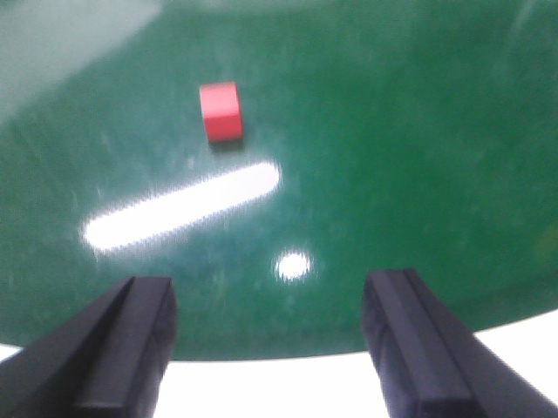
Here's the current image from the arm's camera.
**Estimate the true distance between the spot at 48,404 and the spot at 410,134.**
Just about 39.6 centimetres.

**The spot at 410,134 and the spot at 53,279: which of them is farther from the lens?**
I think the spot at 410,134.

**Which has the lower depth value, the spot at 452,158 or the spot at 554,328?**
The spot at 554,328 is closest.

